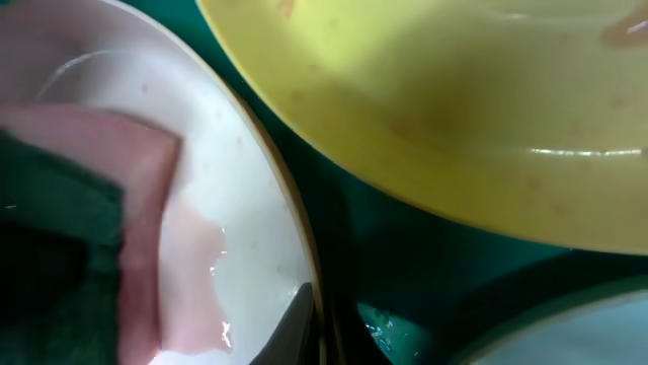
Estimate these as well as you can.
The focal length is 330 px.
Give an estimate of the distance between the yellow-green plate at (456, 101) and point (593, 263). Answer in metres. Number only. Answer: 0.053
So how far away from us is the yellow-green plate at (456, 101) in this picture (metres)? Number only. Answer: 0.084
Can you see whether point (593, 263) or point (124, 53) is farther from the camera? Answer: point (124, 53)
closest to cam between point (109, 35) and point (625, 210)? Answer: point (625, 210)
